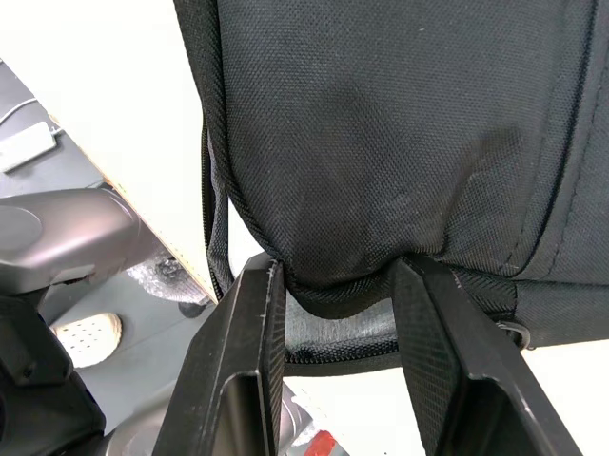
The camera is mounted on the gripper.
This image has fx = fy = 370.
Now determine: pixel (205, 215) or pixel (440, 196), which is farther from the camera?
Pixel (205, 215)
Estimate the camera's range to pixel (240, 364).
About 2.4 inches
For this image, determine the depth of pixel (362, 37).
About 3.1 inches
